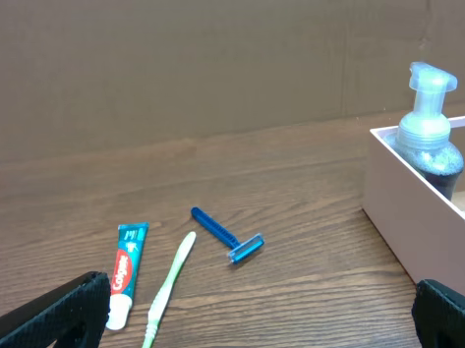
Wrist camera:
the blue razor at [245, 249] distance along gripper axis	0.191 m
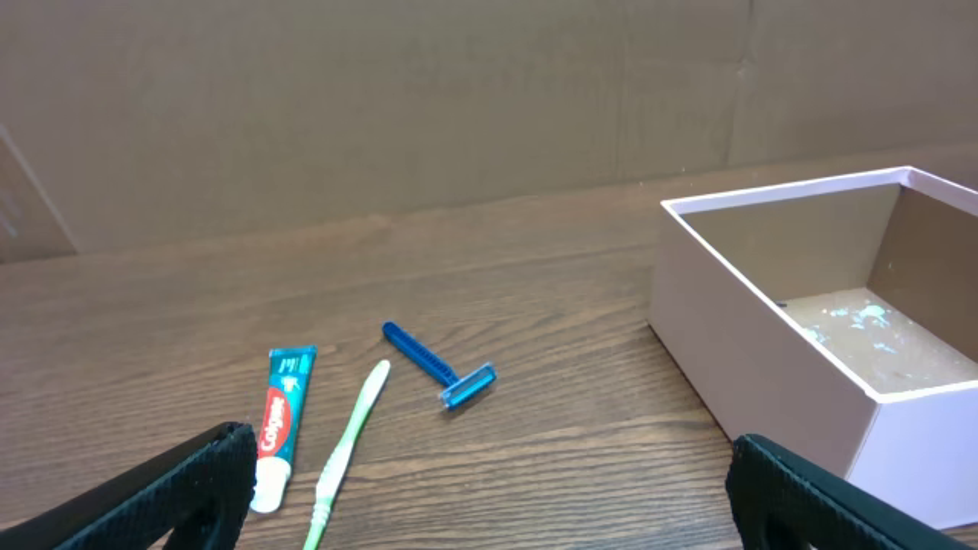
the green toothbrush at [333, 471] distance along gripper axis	0.138 m
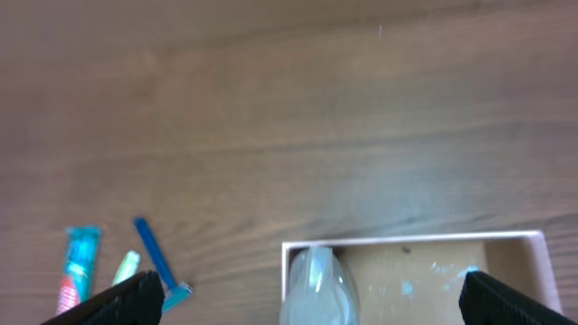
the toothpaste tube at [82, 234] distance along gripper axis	0.246 m
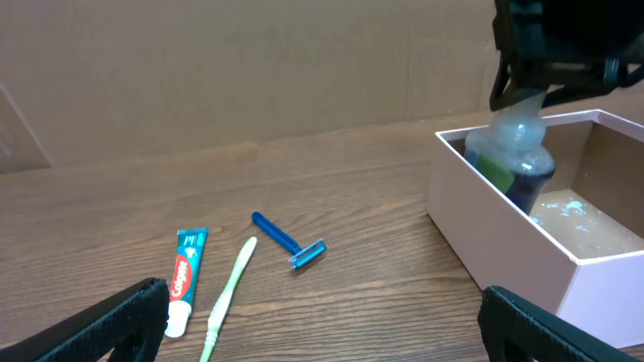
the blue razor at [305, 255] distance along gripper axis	0.188 m
